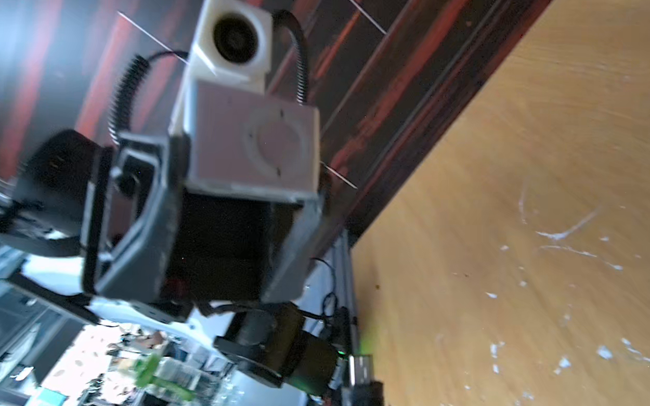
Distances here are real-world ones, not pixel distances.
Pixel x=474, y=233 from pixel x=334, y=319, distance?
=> 0.240 m.
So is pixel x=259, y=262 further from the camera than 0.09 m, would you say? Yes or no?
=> Yes.
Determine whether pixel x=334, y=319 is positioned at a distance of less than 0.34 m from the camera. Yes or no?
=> No.
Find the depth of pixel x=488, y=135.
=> 0.445 m.
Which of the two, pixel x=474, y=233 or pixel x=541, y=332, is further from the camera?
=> Pixel x=474, y=233.
